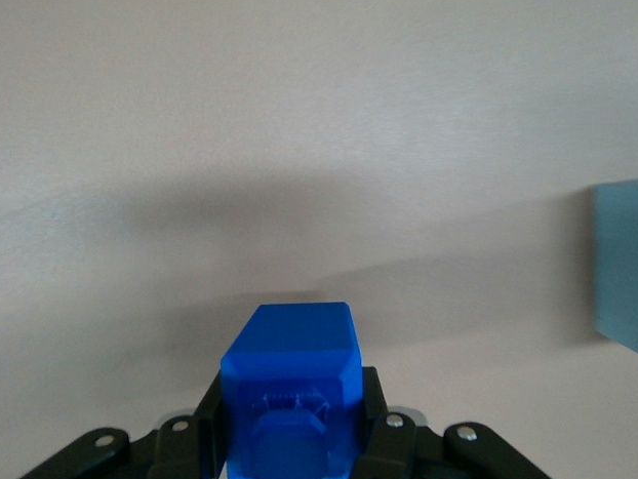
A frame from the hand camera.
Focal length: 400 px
**From where this photo was taken, how far away is point (407, 95) in m?**
0.220 m

**For this image, is point (60, 225) less than 0.1 m away from the camera?**
No

**Is the gap between the camera and point (529, 14) smaller than 0.12 m?**
No

**What depth would a depth sensor at the camera report for point (503, 205) in m?**
0.229 m

**For point (536, 449) and point (196, 106), how much farther from the camera is the first in m?**
0.036 m

**Is point (548, 56) out past 0.4 m from the camera?**
No

**Estimate, in the real 3D scene, the distance from point (407, 95) to point (529, 14). I need it in m.**
0.079 m

